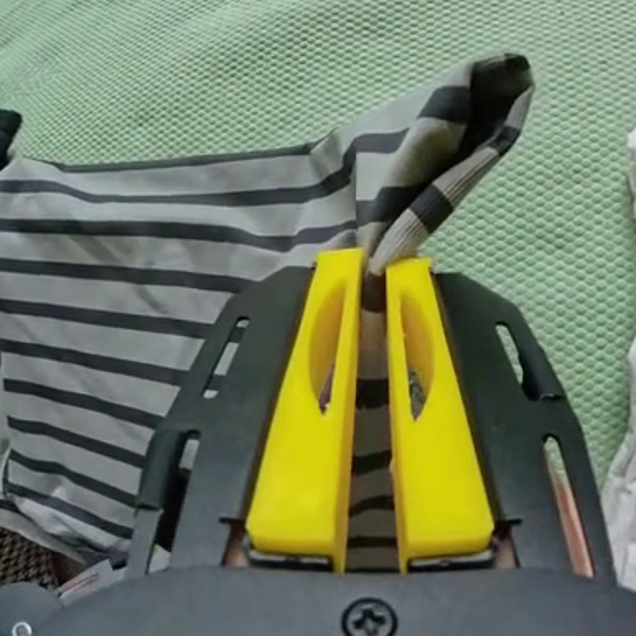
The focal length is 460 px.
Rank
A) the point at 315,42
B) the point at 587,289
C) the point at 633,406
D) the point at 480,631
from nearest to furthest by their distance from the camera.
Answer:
the point at 480,631 < the point at 633,406 < the point at 587,289 < the point at 315,42

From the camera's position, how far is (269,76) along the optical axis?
0.327 meters

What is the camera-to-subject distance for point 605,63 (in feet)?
0.788

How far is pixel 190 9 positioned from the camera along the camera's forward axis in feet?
1.182

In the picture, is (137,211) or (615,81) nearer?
(615,81)

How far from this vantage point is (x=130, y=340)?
33.0 centimetres

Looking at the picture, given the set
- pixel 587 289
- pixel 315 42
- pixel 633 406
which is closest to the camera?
pixel 633 406

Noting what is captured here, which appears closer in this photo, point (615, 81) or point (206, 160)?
point (615, 81)

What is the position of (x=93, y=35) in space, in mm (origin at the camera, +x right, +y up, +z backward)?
(-248, 285, -398)

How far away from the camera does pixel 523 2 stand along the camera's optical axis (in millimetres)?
265

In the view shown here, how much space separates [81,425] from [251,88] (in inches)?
11.80

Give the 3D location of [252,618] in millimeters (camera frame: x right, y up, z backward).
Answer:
(-9, -36, -50)

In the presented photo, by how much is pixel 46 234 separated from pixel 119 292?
85 mm

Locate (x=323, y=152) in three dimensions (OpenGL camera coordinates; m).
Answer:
(0.002, 0.114, -0.305)

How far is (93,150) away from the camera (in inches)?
14.79

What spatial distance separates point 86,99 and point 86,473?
1.092 ft

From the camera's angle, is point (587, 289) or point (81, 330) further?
point (81, 330)

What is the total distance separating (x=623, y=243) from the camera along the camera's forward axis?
9.09 inches

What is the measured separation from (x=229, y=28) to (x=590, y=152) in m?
0.304

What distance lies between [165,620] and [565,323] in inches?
10.00

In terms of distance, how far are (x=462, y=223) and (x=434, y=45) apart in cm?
14.1

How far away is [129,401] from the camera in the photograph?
1.079ft

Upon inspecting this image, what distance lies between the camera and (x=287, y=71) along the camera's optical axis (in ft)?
1.059
